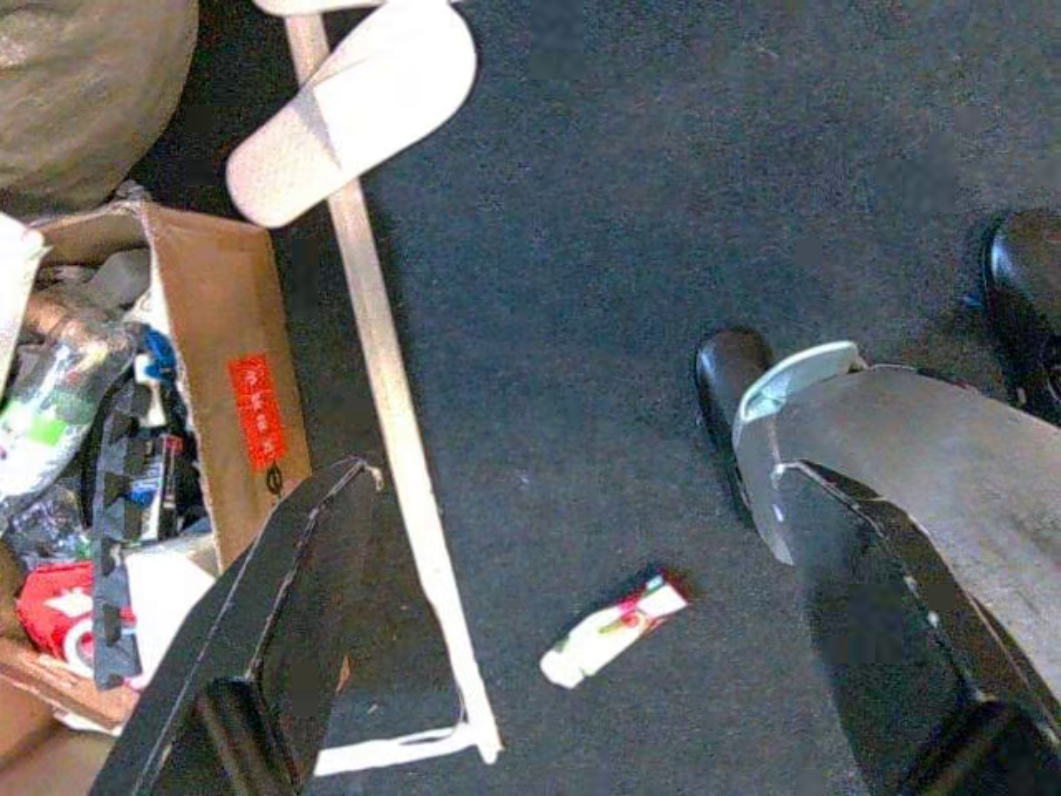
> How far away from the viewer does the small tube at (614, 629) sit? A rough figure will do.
63 cm
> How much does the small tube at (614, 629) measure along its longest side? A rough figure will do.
16 cm
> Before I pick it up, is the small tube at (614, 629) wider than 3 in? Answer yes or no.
no
